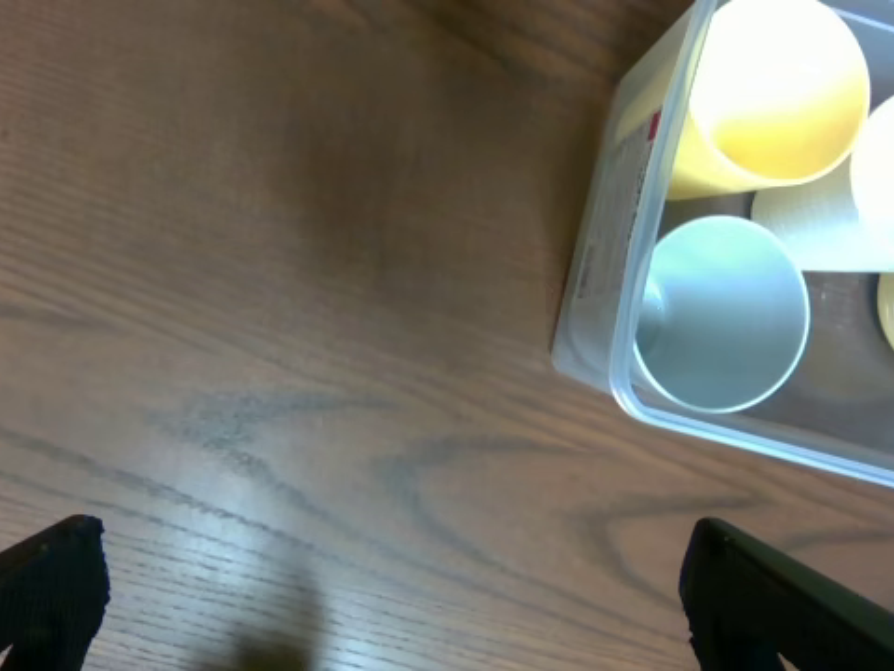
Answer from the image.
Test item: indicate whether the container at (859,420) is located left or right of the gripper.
For the container at (859,420), it's right.
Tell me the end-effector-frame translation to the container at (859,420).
Shift 26.5cm right, 11.7cm down and 21.0cm forward.
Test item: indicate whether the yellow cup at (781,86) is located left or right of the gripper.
For the yellow cup at (781,86), it's right.
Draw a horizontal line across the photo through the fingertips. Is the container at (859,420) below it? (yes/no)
No.
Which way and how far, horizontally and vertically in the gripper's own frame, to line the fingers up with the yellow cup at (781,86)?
You'd move 16.8cm right and 5.5cm up.
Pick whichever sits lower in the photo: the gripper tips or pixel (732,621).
Pixel (732,621) is lower in the photo.
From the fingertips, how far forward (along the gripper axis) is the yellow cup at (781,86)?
Close to 20.5cm.
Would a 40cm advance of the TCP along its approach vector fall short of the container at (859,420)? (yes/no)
No
